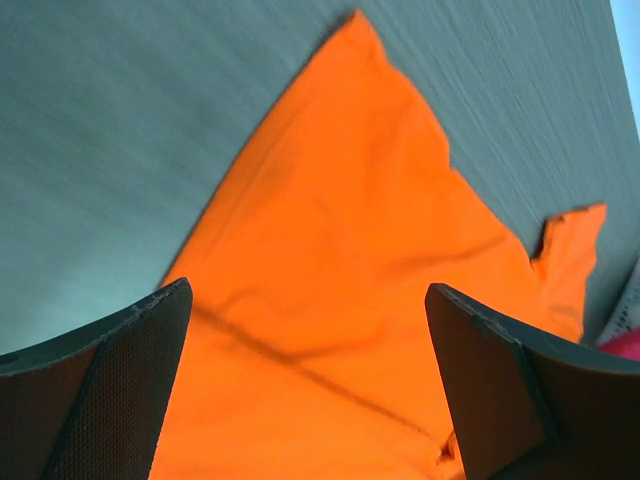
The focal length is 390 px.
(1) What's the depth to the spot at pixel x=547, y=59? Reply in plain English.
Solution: Roughly 0.359 meters.
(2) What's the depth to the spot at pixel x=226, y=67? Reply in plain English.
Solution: Roughly 0.204 meters.
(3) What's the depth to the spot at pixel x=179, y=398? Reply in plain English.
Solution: Roughly 0.241 meters.
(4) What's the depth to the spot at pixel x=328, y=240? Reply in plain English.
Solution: Roughly 0.271 meters.
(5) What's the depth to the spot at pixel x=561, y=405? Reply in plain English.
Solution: Roughly 0.069 meters.
